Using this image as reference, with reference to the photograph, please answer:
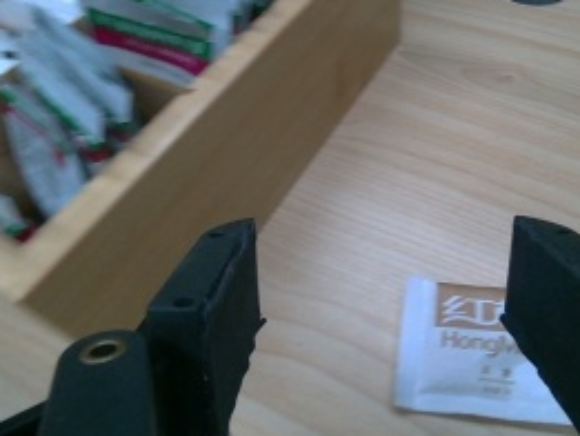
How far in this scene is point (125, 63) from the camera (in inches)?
7.33

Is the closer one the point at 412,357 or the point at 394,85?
the point at 412,357

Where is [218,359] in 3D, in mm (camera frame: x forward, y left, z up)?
(74, 10, -21)

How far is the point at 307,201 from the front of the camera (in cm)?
22.4

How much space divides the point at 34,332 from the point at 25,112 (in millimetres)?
90

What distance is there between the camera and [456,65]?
0.860ft

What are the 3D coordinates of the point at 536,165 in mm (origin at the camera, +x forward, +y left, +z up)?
(215, -115, 25)

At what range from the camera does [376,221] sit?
21.1cm

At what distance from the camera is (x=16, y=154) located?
190 millimetres

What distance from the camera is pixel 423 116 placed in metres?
0.244

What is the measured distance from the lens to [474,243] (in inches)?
7.76

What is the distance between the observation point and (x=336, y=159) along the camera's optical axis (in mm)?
236

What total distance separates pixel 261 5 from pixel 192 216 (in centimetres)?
8.3

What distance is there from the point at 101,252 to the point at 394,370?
106mm

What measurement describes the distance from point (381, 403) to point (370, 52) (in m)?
0.174

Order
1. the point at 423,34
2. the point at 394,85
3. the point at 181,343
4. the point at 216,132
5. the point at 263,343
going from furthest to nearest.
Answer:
the point at 423,34, the point at 394,85, the point at 263,343, the point at 216,132, the point at 181,343

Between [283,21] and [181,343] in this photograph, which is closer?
[181,343]

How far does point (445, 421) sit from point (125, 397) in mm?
134

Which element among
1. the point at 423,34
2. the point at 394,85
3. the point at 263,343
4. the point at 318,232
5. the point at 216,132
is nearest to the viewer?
the point at 216,132

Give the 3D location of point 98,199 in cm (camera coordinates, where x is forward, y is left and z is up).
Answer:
(14.1, 5.3, 0.5)

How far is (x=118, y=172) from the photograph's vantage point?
0.146m

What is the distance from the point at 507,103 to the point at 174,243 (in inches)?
7.12
